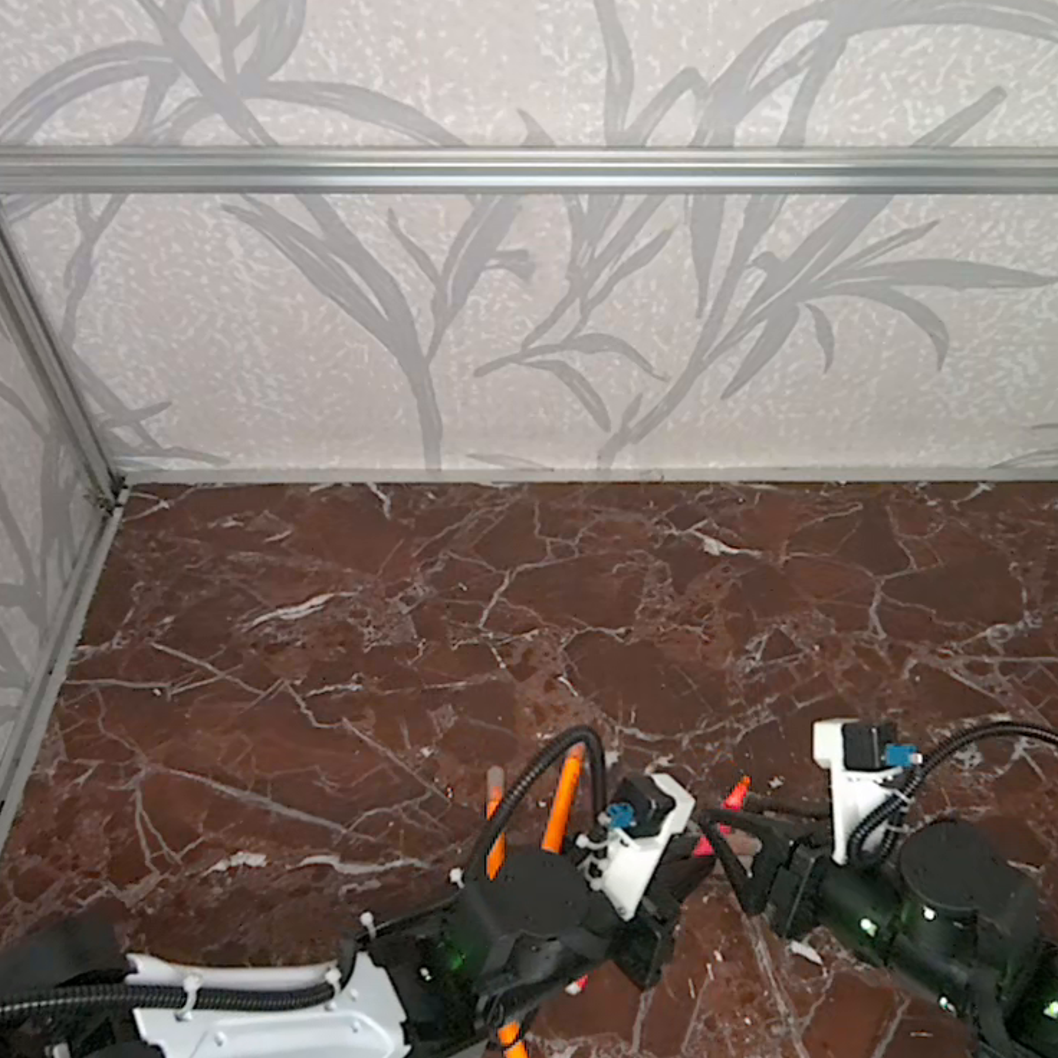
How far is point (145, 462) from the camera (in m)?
1.261
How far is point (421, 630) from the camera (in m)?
1.105
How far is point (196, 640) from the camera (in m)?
1.098
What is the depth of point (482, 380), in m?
1.177
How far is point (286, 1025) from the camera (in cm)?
53.0
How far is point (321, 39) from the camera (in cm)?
89.8
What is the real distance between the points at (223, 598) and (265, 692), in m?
0.138
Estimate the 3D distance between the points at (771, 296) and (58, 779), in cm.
85.0
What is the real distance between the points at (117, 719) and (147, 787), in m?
0.086
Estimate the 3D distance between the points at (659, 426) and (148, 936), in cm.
74.3
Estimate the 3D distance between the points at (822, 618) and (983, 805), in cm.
24.4
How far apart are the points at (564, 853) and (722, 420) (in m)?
0.693
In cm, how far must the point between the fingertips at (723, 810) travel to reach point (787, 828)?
8.8
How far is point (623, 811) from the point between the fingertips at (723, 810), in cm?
13.8
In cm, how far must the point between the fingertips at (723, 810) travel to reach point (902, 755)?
15.1
